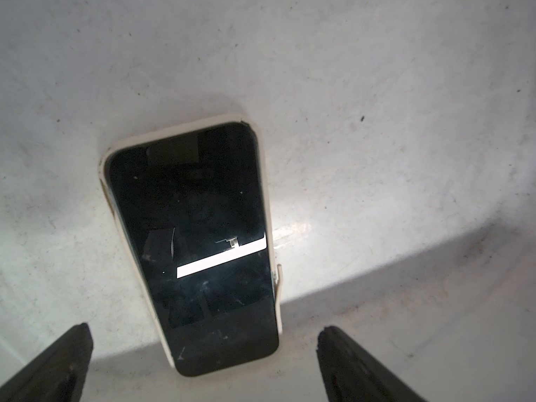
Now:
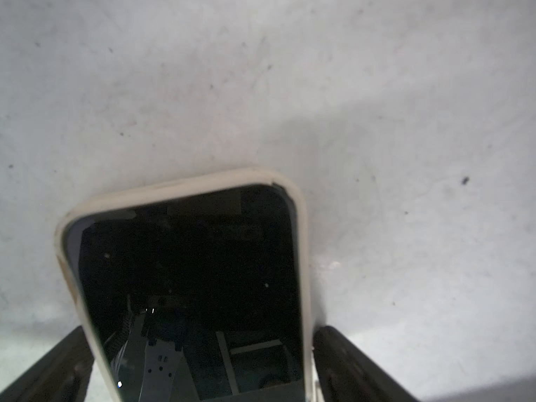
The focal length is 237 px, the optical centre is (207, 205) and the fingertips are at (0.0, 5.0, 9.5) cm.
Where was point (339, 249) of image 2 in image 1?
[287, 170]
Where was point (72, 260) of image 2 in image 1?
[108, 185]
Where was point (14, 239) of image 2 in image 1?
[60, 176]
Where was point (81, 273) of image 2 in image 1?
[115, 194]
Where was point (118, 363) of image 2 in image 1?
[144, 258]
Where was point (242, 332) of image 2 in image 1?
[226, 230]
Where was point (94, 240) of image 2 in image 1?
[126, 167]
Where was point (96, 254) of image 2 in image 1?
[128, 177]
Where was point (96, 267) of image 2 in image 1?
[125, 190]
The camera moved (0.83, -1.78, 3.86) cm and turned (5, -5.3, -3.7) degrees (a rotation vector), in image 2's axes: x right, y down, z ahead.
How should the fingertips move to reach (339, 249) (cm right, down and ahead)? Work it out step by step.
In image 1: (287, 170)
Lens distortion: small, but non-square pixels can throw off triangulation
Depth by eye ≈ 8.5 cm
Right of the camera = (x - centre x) * depth / focal length = (339 - 207) * 8.5 / 237 = 4.7 cm
Down from the camera = (y - centre y) * depth / focal length = (249 - 205) * 8.5 / 237 = 1.6 cm
Offset = (right, down, depth) - fingertips = (4.7, 1.6, 8.5) - (0.0, 5.0, 9.5) = (4.7, -3.4, -1.0) cm
Between the fingers? no
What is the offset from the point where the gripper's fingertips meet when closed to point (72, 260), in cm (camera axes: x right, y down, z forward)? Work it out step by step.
In image 1: (108, 185)
Lens distortion: small
With the camera's turn undone = (108, 185) rotated by (-5, 5.3, 3.7) degrees = (134, 201)
Shift in x = 134 - 72 = 62 px
Pixels from centre = 134 - 207 = -73 px
Depth = (focal length * move right - pixels from centre * move ahead) / shift = (237 * 0.83 - (-73) * 3.86) / 62 = (196.71 - (-281.78)) / 62 = 478.49 / 62 = 7.7 cm
Right of the camera = (x - centre x) * depth / focal length = (72 - 207) * 7.7 / 237 = -4.4 cm
Down from the camera = (y - centre y) * depth / focal length = (260 - 205) * 7.7 / 237 = 1.8 cm
Offset = (right, down, depth) - fingertips = (-4.4, 1.8, 7.7) - (0.0, 5.0, 9.5) = (-4.4, -3.2, -1.8) cm
Between the fingers? no
